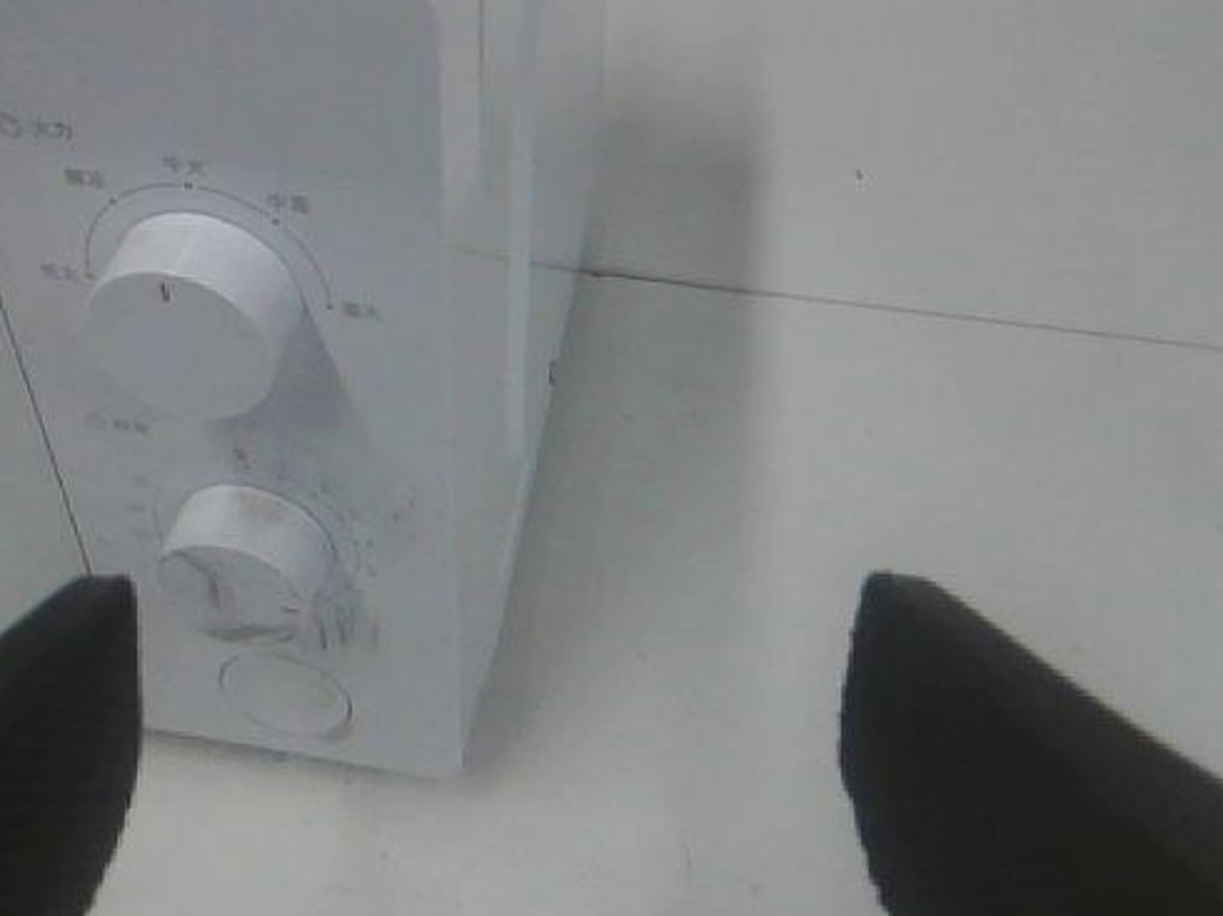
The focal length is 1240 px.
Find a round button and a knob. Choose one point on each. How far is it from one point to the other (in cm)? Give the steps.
Round button: at (278, 690), depth ≈ 32.8 cm
Knob: at (193, 308), depth ≈ 22.1 cm
Offset in the image plane ≈ 9.8 cm
Depth offset = 32.8 - 22.1 = 10.7 cm
Distance = sqrt(offset in the image plane^2 + depth offset^2) = sqrt(9.8^2 + 10.7^2) = 14.5 cm
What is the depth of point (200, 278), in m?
0.219
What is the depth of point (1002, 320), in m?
0.517
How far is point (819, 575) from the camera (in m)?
0.419
